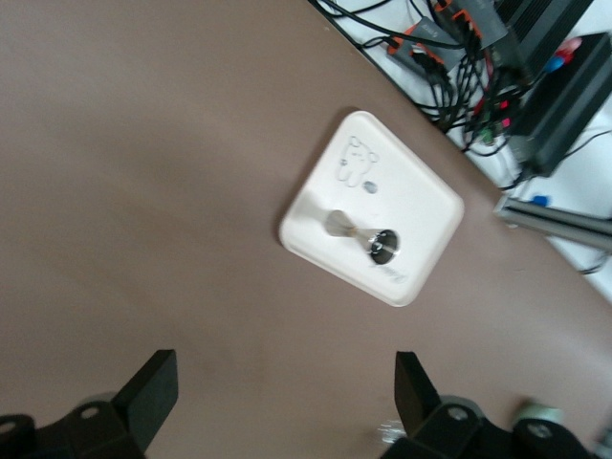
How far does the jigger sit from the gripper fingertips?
The fingertips are 30.1 centimetres from the jigger.
